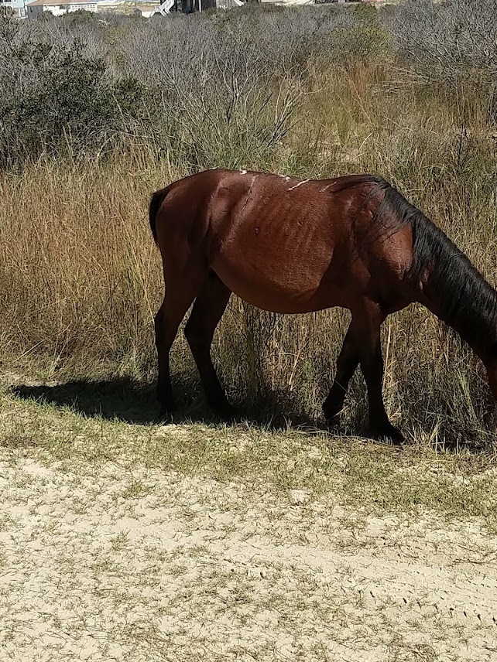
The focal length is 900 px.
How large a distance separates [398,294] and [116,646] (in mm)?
2394

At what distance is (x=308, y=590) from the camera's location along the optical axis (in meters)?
3.88

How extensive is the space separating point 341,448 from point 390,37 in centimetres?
1605

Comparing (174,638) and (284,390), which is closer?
(174,638)

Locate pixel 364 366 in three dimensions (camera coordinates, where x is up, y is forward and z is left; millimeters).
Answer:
(-200, 5079, -652)

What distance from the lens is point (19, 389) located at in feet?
20.5

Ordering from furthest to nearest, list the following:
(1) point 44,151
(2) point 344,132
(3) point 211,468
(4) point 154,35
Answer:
1. (4) point 154,35
2. (2) point 344,132
3. (1) point 44,151
4. (3) point 211,468

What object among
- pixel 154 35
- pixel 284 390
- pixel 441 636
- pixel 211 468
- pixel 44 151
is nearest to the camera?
pixel 441 636

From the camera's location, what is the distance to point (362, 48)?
1882cm

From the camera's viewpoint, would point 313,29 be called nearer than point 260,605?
No

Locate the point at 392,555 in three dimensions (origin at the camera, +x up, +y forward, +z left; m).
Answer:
(-1.01, 4.12, -0.65)

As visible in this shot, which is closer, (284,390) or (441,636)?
(441,636)

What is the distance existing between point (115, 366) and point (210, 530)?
239 centimetres

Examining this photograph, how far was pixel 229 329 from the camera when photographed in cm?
628

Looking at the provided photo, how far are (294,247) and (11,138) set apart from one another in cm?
643

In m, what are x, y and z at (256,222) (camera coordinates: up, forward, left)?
(0.63, 5.18, -0.05)

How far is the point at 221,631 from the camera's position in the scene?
3.62 metres

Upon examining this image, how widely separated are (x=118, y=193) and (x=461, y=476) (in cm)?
440

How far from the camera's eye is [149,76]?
42.4 ft

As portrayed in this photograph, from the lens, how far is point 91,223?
7610 millimetres

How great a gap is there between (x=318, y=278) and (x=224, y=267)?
1.92 ft

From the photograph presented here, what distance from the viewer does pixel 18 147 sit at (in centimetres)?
1029

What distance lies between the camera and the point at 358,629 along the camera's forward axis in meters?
3.61
